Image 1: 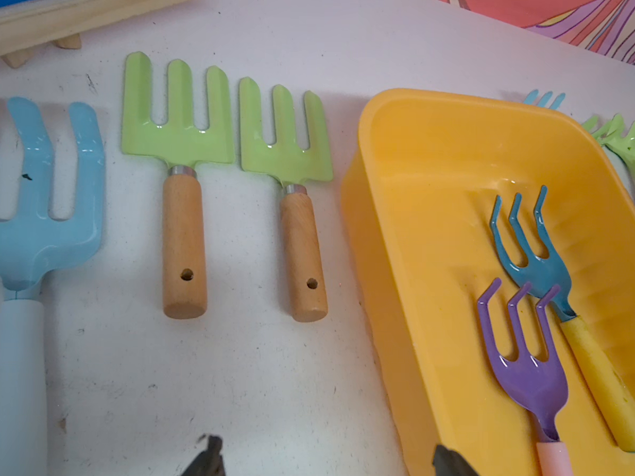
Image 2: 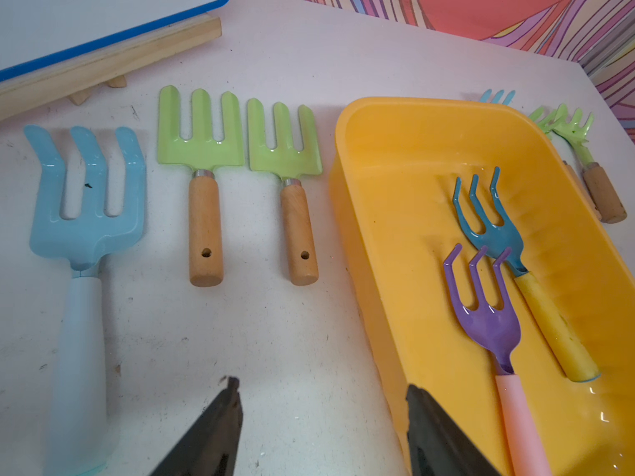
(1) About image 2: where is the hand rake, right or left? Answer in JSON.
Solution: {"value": "left"}
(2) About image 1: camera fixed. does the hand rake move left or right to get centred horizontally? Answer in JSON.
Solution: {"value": "right"}
